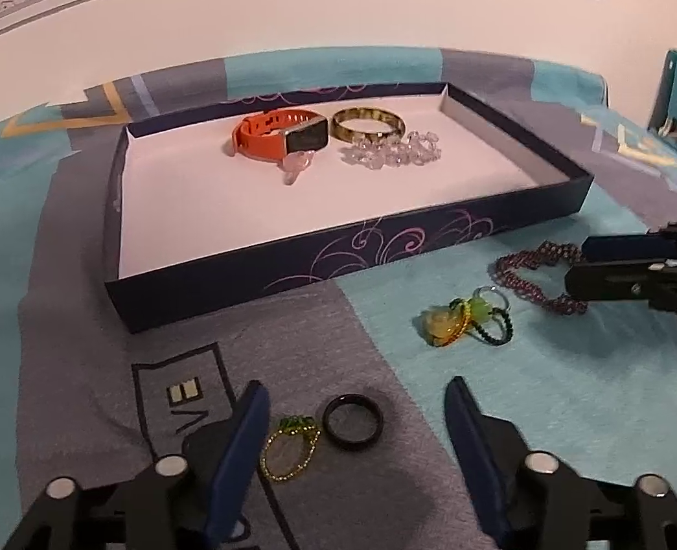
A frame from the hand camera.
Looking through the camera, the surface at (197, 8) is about 305 mm away.
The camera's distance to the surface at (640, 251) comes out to 182 mm.
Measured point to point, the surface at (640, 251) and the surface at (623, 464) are 125 mm apart.
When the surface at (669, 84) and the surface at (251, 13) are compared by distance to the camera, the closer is the surface at (251, 13).
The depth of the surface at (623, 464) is 121 mm.
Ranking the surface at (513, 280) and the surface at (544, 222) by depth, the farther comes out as the surface at (544, 222).
